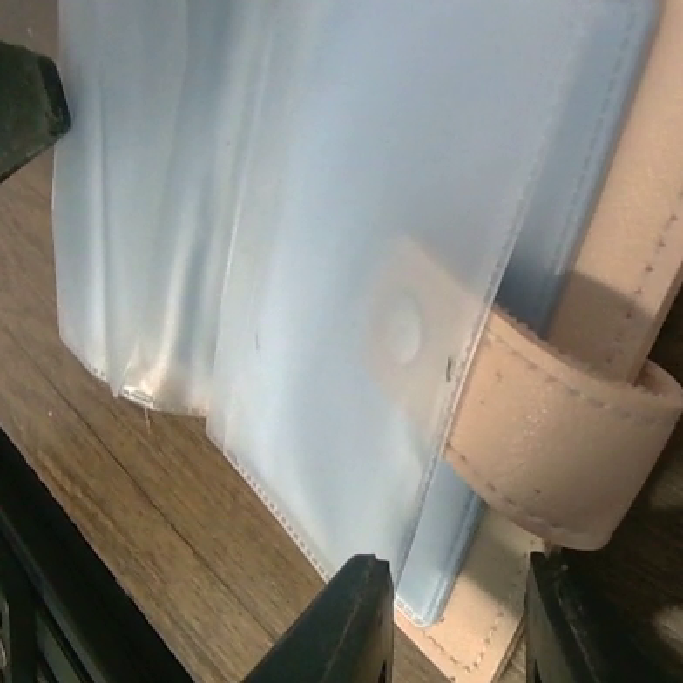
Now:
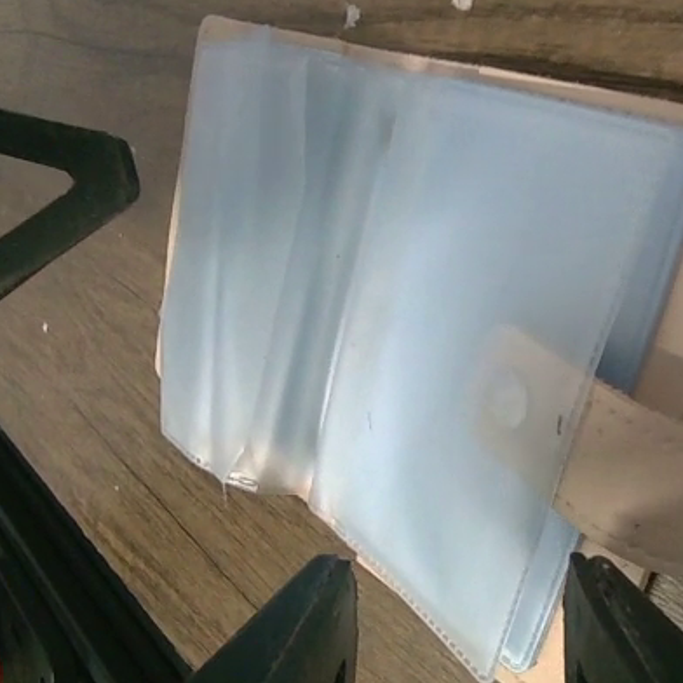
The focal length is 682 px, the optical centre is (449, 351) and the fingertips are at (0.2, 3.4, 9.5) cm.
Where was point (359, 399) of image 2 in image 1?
[249, 313]
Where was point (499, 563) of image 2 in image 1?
[390, 512]
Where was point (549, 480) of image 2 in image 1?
[439, 429]
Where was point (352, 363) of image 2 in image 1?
[243, 270]
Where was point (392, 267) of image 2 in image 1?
[283, 157]
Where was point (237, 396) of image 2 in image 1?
[127, 299]
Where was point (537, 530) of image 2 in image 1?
[427, 482]
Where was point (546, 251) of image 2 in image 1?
[444, 138]
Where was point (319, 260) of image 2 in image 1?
[211, 147]
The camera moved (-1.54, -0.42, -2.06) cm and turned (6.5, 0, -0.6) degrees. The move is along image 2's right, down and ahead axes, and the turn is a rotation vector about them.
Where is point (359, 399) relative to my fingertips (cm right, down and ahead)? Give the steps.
Same point in image 1: (249, 313)
Lens distortion: small
Corrected for the turn = (249, 313) rotated by (-6.5, 0, 0.6) degrees = (249, 388)
Shift in x = 249 − 359 = -110 px
Pixels from centre = 249 − 449 = -200 px
Depth = (focal length × move right − pixels from centre × move ahead) / shift = (682 × (-1.54) − (-200) × (-2.06)) / (-110) = (-1050.28 − 412) / (-110) = -1462.28 / (-110) = 13.3 cm
Right of the camera = (x − centre x) × depth / focal length = (359 − 449) × 13.3 / 682 = -1.8 cm
Down from the camera = (y − centre y) × depth / focal length = (399 − 351) × 13.3 / 682 = 0.9 cm
From the fingertips = (right, down, depth) − fingertips = (-1.8, 0.9, 13.3) − (0.2, 3.4, 9.5) = (-2.0, -2.5, 3.8) cm
If I closed now, would that point be between the fingertips? no
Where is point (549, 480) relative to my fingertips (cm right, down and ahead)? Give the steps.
Same point in image 1: (439, 429)
Lens distortion: small
Corrected for the turn = (439, 429) rotated by (-6.5, 0, 0.6) degrees = (438, 509)
Shift in x = 438 − 549 = -111 px
Pixels from centre = 438 − 449 = -11 px
Depth = (focal length × move right − pixels from centre × move ahead) / shift = (682 × (-1.54) − (-11) × (-2.06)) / (-111) = (-1050.28 − 22.66) / (-111) = -1072.94 / (-111) = 9.7 cm
Right of the camera = (x − centre x) × depth / focal length = (549 − 449) × 9.7 / 682 = 1.4 cm
Down from the camera = (y − centre y) × depth / focal length = (480 − 351) × 9.7 / 682 = 1.8 cm
From the fingertips = (right, down, depth) − fingertips = (1.4, 1.8, 9.7) − (0.2, 3.4, 9.5) = (1.2, -1.6, 0.2) cm
If I closed now, would that point be between the fingertips? maybe
